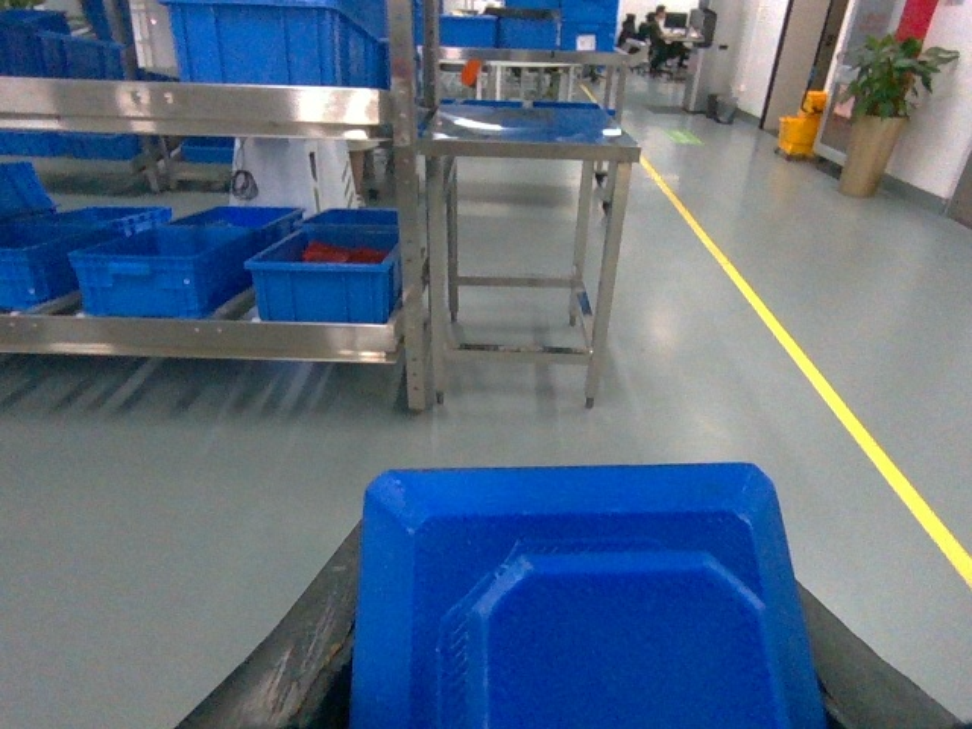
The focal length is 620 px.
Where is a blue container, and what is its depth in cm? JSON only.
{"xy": [623, 591], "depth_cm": 6.1}
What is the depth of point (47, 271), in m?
1.670
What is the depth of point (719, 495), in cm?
6.7
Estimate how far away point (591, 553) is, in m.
0.063
